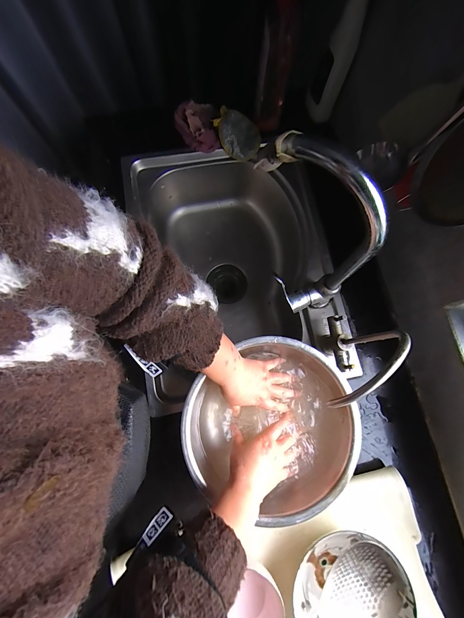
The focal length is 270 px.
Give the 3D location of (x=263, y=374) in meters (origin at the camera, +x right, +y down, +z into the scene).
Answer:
(0.055, 0.112, 0.456)

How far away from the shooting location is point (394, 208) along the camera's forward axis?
38.3 cm

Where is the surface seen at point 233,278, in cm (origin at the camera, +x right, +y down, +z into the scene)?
(0.5, -8.6, 75.6)

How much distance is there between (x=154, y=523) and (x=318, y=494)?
25.2cm

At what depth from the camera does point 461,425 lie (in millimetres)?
451

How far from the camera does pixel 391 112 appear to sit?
41.1 cm

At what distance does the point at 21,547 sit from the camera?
16.9cm

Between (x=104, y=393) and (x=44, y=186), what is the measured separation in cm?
18.8

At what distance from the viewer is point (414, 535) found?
1.519 ft

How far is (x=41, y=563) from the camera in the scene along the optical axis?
0.177m

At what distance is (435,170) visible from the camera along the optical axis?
36.2cm

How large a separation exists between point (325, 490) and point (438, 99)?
1.943 feet

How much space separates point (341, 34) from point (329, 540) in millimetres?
923

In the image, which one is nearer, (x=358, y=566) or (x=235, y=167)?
(x=358, y=566)

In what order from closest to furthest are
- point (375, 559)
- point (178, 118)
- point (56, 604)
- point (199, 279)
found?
point (56, 604)
point (199, 279)
point (375, 559)
point (178, 118)

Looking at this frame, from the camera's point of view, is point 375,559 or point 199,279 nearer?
point 199,279

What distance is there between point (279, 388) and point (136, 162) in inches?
23.47

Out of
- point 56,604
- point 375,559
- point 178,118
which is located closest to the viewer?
point 56,604

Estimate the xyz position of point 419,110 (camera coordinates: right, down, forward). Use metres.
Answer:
(0.268, -0.284, 0.379)

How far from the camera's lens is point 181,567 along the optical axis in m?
0.265

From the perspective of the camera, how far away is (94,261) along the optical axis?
0.217m

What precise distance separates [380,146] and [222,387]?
43.8 centimetres

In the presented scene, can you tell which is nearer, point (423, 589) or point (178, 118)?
point (423, 589)
